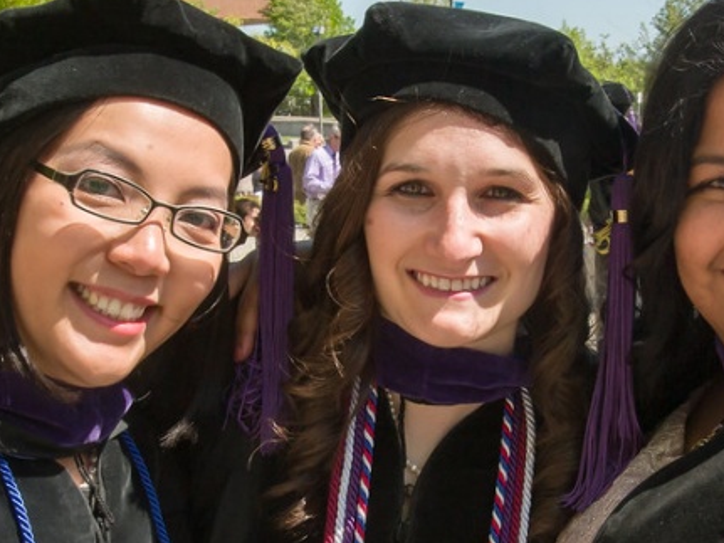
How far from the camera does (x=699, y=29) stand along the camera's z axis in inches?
72.8

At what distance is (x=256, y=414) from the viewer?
2.30 m

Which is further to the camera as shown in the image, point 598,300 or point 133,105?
point 598,300

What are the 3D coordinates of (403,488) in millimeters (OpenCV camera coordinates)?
(78, 400, 2252)

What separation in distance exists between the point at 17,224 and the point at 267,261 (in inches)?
22.0

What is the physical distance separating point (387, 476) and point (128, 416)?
1.59ft

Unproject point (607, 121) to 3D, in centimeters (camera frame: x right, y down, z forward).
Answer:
(44, -27, 216)

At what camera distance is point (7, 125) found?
1900mm

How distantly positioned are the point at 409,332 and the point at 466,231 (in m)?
0.24

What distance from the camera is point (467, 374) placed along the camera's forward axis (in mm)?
2166

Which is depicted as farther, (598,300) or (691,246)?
(598,300)

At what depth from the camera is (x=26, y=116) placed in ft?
6.21

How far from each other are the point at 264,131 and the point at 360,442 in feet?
2.01

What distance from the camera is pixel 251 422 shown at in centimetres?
230

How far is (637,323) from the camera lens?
2214 mm

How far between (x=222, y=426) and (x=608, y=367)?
2.40 feet

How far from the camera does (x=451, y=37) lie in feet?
6.85

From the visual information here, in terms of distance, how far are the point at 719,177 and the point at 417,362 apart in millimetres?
668

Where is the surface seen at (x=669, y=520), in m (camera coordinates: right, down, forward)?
(0.43, 0.34, 1.68)

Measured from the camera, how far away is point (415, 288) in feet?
6.97

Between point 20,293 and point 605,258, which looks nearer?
point 20,293
